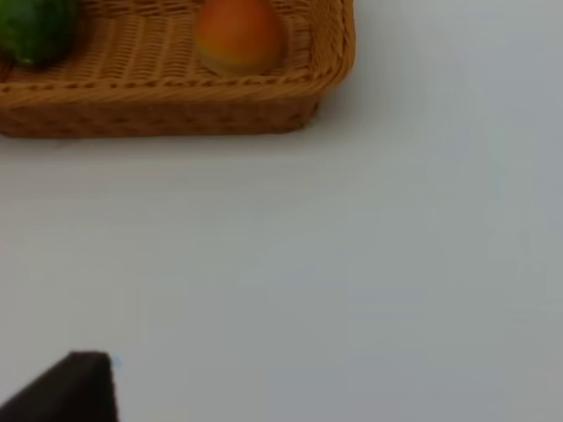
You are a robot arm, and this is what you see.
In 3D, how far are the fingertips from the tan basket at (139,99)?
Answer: I estimate 0.397m.
